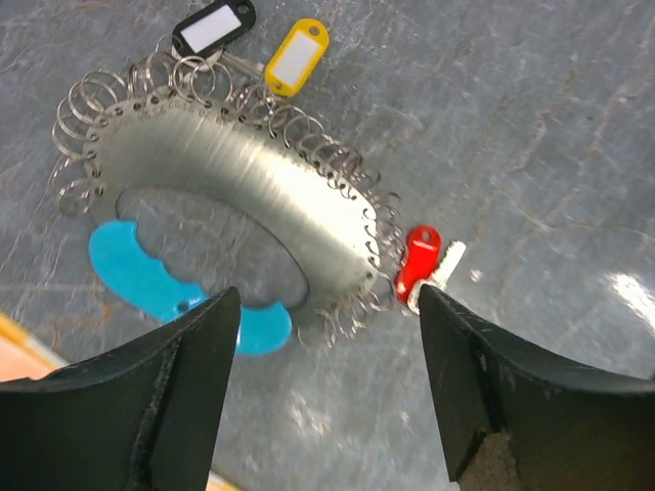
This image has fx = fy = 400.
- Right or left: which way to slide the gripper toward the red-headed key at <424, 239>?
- Right
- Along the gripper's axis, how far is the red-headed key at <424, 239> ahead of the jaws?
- 7.7cm
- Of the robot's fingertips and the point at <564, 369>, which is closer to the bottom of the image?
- The point at <564, 369>
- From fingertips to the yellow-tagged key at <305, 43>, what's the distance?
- 15.4cm
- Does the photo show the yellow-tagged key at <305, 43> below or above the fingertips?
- Above
